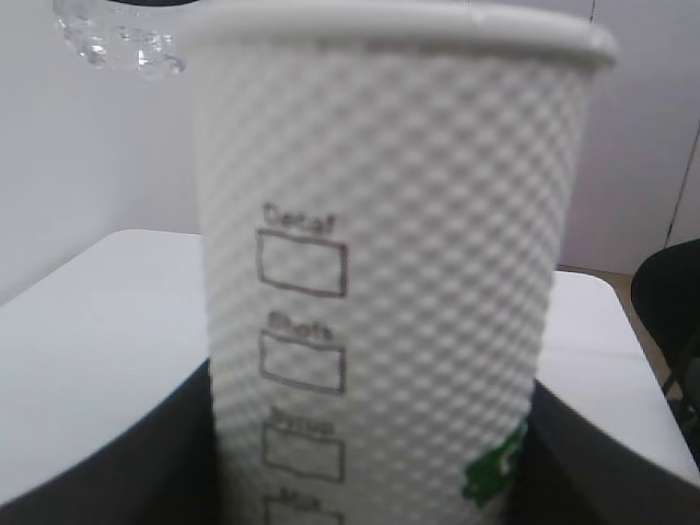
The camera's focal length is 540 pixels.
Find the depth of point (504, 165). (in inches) It's 2.6 in away.
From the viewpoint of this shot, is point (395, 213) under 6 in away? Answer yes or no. yes
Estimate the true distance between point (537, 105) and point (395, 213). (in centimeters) Estimated: 2.1 cm.
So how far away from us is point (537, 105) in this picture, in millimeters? Approximately 64 mm.
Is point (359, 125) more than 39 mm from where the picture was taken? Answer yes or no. yes
